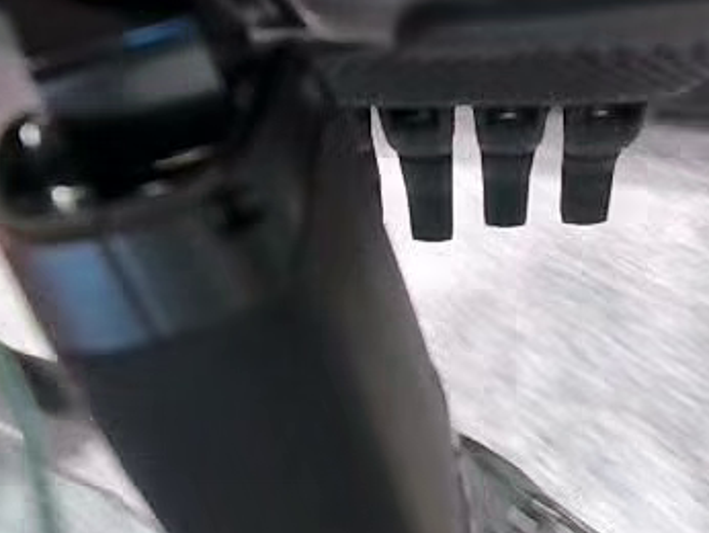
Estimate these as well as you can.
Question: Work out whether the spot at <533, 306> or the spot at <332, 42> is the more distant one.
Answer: The spot at <533, 306>

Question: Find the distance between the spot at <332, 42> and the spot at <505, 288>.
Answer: 0.489 metres

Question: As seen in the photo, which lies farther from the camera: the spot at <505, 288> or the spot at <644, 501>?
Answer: The spot at <505, 288>

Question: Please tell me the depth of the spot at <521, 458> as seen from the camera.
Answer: 0.477 metres

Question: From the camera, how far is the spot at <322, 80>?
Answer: 0.064 metres

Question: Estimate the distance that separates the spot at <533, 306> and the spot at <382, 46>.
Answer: 0.485 metres

